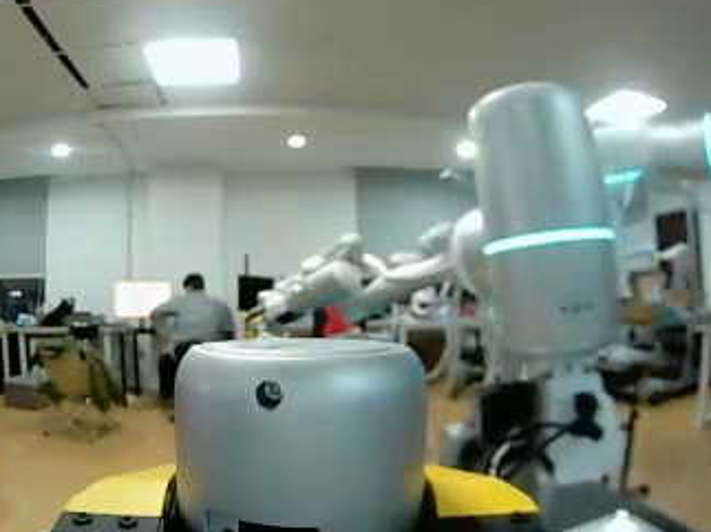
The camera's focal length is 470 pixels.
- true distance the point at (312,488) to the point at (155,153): 4.80 m
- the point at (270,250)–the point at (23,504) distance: 3.35 m
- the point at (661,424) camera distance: 2.79 m
